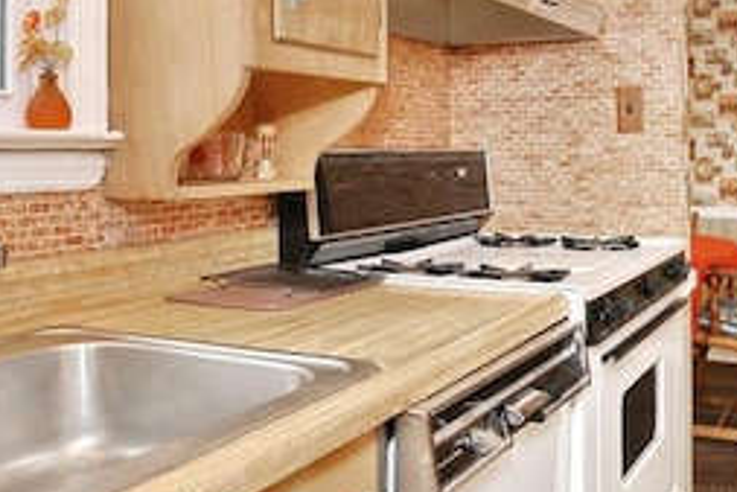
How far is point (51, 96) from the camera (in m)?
1.54
